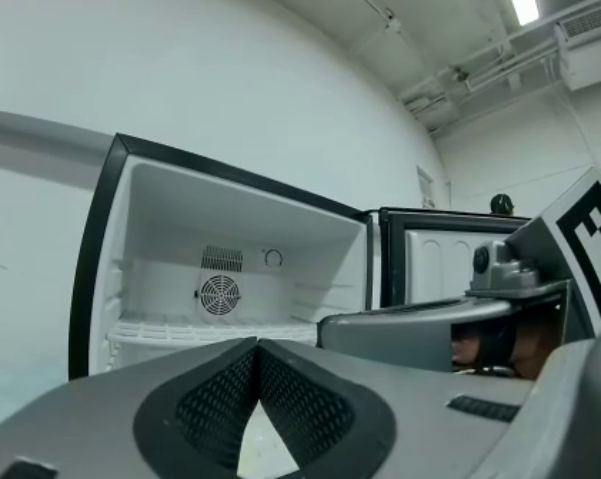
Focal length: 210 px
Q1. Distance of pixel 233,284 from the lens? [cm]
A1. 42.1 cm.

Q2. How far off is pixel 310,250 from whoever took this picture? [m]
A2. 0.464 m.

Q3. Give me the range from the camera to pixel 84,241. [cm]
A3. 14.0 cm.

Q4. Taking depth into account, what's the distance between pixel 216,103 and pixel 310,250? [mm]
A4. 704 mm.

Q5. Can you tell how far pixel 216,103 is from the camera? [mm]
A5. 714 mm.

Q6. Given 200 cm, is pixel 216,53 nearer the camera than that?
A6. Yes.

